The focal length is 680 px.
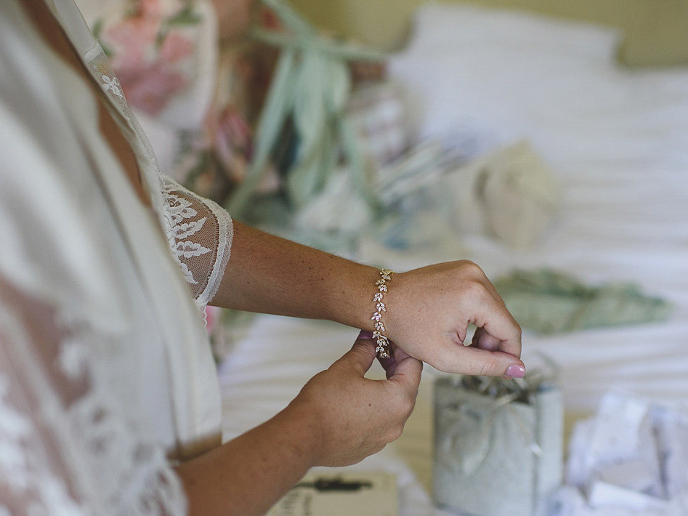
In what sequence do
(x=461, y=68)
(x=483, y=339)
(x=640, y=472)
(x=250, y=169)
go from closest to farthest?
1. (x=483, y=339)
2. (x=640, y=472)
3. (x=250, y=169)
4. (x=461, y=68)

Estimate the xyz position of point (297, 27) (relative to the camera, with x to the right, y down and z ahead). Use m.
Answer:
(-0.13, -0.65, 1.93)

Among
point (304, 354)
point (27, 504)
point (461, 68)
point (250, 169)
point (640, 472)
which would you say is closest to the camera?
point (27, 504)

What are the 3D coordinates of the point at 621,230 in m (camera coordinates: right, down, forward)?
(0.67, -0.07, 1.68)

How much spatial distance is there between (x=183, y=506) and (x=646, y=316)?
1122mm

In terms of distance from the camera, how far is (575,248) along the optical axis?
1613mm

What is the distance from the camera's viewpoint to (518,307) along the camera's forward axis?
1296 mm

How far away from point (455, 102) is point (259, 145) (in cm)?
66

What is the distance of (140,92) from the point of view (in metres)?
1.30

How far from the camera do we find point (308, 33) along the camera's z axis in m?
1.93

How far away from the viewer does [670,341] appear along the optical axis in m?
1.24

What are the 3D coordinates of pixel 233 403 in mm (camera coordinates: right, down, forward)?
(-176, 232, 1076)

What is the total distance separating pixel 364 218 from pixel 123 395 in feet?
4.61

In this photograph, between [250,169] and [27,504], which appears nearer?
[27,504]

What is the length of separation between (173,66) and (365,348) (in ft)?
3.04

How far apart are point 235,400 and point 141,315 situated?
29.1 inches

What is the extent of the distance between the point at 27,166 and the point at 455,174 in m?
1.53

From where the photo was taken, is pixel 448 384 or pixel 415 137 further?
pixel 415 137

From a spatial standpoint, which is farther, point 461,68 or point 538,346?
point 461,68

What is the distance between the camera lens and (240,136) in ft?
5.97

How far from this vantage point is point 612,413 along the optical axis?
885 mm

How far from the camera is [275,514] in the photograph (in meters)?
0.83

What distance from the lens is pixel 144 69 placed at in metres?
1.27
